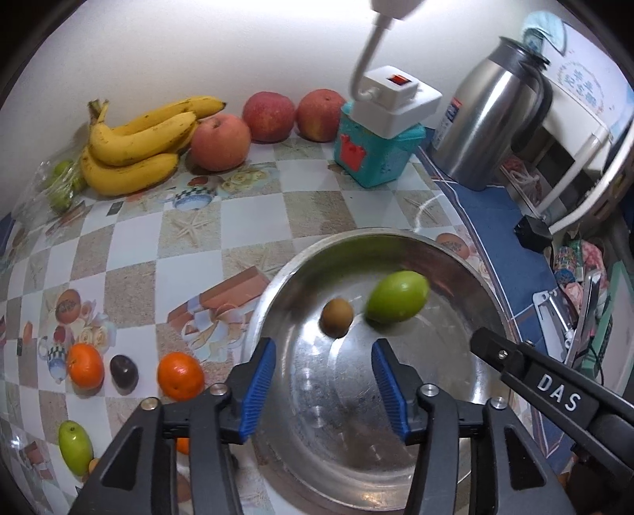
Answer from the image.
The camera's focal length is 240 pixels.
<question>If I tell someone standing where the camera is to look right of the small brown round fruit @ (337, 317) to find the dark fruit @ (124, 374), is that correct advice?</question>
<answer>no</answer>
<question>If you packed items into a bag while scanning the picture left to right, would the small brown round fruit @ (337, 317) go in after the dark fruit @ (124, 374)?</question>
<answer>yes</answer>
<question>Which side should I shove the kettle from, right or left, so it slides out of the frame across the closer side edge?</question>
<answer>left</answer>
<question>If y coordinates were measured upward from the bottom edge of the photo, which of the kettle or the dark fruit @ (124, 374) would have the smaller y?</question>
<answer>the dark fruit</answer>
